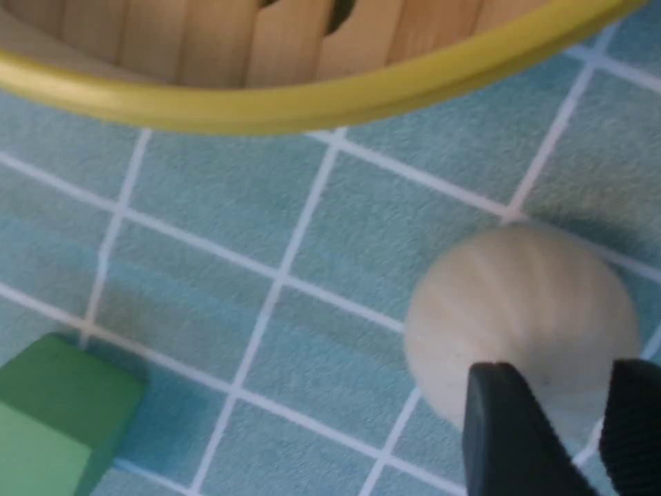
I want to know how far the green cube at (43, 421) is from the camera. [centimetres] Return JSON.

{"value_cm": 16.4}

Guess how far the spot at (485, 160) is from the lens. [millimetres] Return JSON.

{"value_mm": 169}

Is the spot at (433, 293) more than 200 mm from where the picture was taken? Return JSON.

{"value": false}

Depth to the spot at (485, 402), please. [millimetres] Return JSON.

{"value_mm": 96}

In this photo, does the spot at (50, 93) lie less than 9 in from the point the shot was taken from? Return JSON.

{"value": true}

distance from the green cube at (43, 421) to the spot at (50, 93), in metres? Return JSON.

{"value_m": 0.100}

